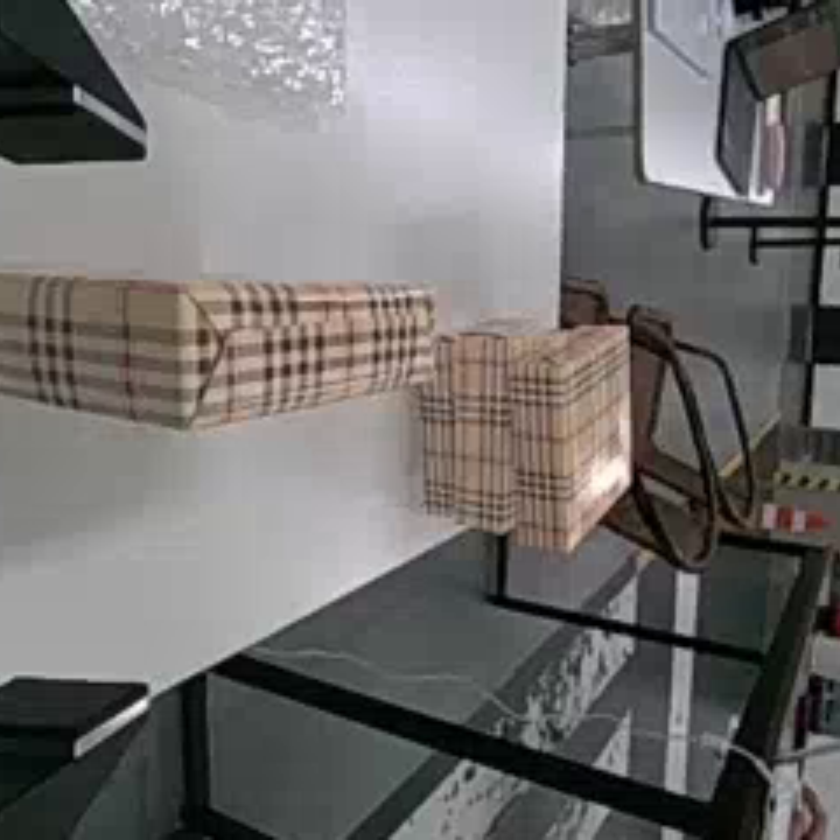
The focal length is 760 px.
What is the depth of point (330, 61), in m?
0.305
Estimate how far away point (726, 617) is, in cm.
567.3
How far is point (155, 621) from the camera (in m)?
0.282
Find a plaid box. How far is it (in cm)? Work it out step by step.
Location: (145, 351)
Endpoints: (165, 424), (170, 284)
Span in pixels = √((170 − 165)² + (424 − 284)²) = 140 px
Actual span ≈ 2.9 cm
Distance from the camera = focal length × actual span / span in pixels = 760 × 2.9 / 140 = 15.7 cm
